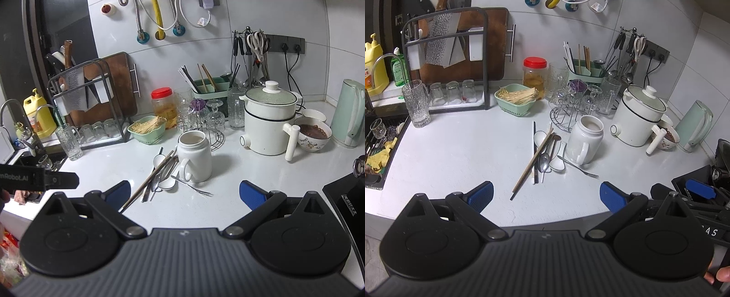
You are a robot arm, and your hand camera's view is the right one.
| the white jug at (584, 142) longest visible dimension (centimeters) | 14 |
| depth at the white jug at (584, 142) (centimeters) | 43 |
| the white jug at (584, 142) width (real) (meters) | 0.08 |
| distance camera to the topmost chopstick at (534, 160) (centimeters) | 46 |
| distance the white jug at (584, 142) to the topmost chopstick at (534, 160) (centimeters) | 14 |
